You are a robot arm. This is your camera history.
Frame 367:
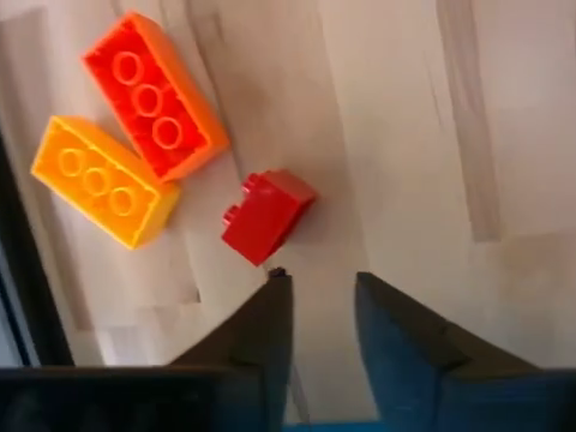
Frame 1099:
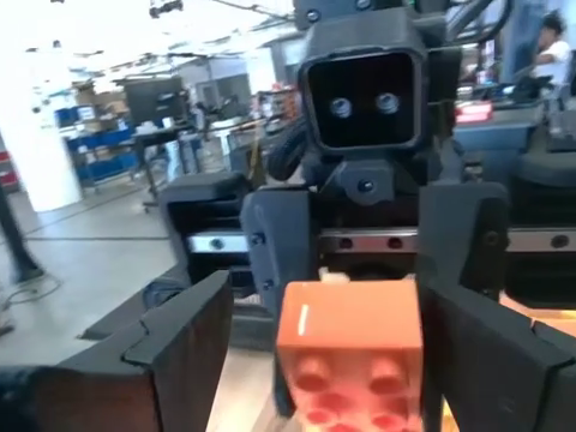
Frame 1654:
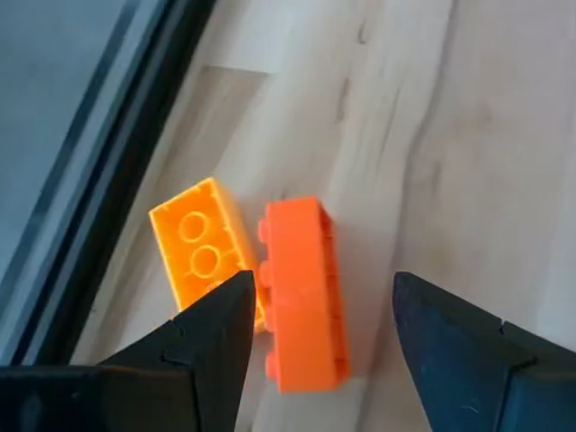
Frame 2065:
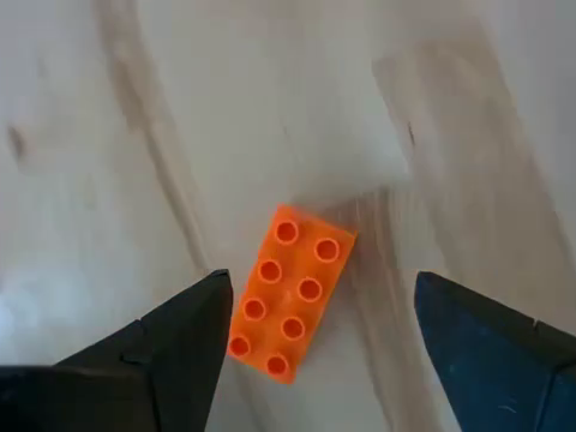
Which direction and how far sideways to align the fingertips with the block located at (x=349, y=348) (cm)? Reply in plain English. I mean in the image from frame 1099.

Roughly 0.3 centimetres to the right for the block located at (x=349, y=348).

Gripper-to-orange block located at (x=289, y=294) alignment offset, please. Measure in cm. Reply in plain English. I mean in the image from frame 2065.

1.0 centimetres to the left and 2.0 centimetres down, then it's aligned.

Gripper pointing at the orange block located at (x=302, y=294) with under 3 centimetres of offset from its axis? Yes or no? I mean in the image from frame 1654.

Yes

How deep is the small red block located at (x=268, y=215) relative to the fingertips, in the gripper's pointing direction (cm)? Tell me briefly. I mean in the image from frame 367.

Around 4.2 centimetres to go.

